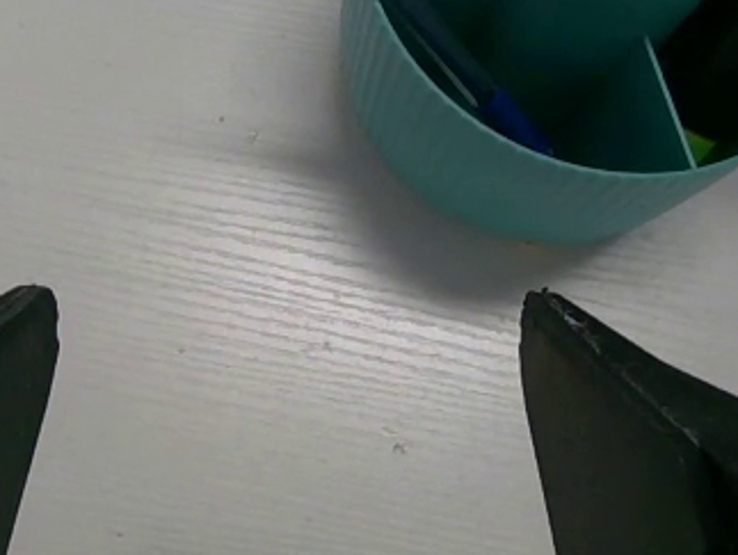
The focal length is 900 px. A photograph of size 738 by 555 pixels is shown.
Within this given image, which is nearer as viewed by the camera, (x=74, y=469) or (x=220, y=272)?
(x=74, y=469)

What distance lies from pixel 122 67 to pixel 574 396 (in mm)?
262

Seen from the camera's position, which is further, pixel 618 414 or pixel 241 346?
pixel 241 346

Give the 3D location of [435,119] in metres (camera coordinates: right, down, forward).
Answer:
(0.018, -0.044, 0.251)

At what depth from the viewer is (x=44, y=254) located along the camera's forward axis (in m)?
0.312

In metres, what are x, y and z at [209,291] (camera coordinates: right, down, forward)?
(-0.057, 0.005, 0.317)

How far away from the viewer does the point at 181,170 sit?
1.070ft

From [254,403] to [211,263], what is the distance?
0.169ft

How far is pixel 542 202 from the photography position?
266mm

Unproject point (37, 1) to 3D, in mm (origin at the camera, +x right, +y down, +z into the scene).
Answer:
(-129, -108, 335)

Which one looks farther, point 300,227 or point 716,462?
point 300,227

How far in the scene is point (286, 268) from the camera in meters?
0.323

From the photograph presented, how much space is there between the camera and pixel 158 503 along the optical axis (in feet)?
0.979

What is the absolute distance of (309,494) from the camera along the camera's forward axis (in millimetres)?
305

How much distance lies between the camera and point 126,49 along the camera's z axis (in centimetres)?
33.5

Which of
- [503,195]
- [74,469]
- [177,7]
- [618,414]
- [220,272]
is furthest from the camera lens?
[177,7]

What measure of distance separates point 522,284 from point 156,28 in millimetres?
170

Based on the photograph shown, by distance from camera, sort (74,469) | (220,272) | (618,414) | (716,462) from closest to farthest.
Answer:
1. (716,462)
2. (618,414)
3. (74,469)
4. (220,272)

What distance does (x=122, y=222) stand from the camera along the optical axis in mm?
319

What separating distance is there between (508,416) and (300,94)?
14.1 cm

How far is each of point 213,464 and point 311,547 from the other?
42mm

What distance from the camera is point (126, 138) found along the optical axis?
327 millimetres

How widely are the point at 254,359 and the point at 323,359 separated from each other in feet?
0.078
